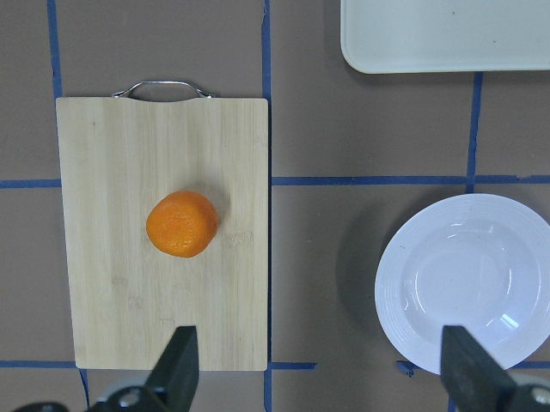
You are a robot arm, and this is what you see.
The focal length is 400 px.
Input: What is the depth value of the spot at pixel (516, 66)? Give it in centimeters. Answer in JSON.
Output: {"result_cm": 44.8}
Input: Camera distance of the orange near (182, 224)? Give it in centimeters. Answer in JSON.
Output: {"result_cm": 40.9}
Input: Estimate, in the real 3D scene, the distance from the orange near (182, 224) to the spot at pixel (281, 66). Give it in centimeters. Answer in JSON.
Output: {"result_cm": 21.1}
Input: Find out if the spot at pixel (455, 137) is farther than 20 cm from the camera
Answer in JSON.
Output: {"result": true}
